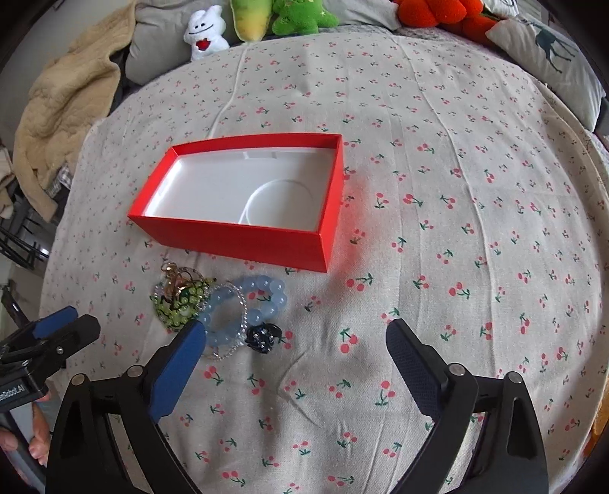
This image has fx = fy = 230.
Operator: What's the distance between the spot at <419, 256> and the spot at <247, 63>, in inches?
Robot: Looks like 17.0 in.
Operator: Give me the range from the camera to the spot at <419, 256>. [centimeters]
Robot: Roughly 16.3 cm from the viewpoint.
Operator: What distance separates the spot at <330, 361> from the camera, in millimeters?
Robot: The camera is 150 mm from the spot at <330, 361>.
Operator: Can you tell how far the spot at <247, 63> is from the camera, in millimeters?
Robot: Maybe 315 mm.
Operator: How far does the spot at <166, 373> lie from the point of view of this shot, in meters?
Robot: It's about 0.067 m away.
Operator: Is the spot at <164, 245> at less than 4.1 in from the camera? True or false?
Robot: False.
